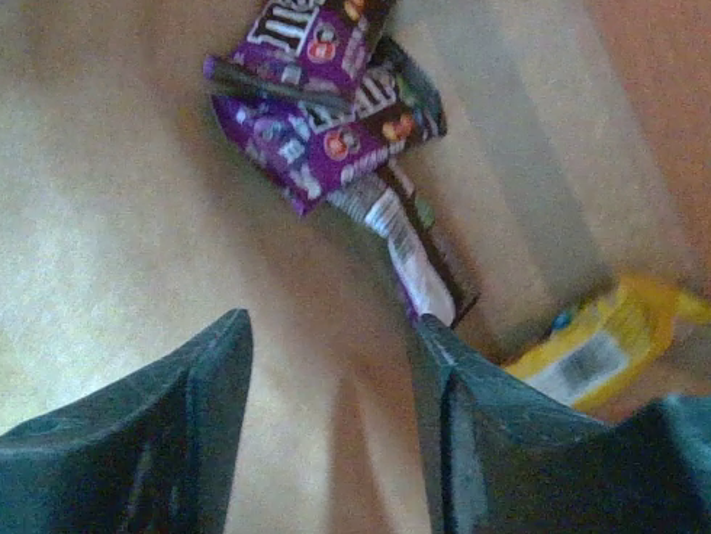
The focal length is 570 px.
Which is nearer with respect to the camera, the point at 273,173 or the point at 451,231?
the point at 273,173

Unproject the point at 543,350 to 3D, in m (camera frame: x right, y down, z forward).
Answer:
(0.094, 0.042, 0.288)

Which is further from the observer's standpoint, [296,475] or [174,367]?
[296,475]

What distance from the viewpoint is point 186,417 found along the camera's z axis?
90 mm

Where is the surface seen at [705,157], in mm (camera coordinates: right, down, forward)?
(141, -44, 227)

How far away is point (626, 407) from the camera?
0.925ft

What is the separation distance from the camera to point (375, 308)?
0.266 meters

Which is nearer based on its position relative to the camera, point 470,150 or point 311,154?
point 311,154

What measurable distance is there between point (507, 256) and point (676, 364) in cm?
9.8

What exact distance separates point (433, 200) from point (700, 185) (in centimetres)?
12.4

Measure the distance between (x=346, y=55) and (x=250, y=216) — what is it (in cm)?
8.4

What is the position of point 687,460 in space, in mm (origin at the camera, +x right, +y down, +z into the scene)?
(19, 11, 33)

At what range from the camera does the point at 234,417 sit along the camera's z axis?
12.6 cm

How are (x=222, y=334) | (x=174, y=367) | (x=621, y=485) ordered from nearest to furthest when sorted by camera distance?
(x=621, y=485)
(x=174, y=367)
(x=222, y=334)

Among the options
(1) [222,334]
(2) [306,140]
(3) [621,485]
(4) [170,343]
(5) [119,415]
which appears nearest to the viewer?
(3) [621,485]

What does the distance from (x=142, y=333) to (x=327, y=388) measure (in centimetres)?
8.4

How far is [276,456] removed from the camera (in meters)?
0.215

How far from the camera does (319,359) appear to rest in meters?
0.242

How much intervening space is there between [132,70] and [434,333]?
0.484 feet

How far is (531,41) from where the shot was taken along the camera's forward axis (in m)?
0.268

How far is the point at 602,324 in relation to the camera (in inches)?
10.61

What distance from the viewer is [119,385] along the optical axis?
94 mm

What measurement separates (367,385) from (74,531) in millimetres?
202
